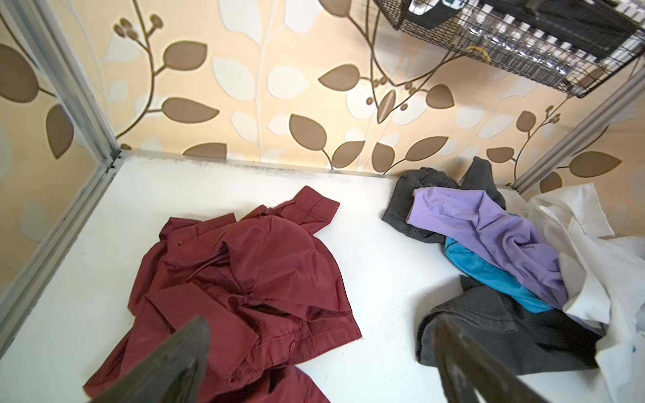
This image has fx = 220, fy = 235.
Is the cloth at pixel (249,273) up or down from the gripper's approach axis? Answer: down
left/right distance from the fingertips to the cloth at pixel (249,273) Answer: left 99 mm
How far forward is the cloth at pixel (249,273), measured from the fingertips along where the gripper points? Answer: 179 mm
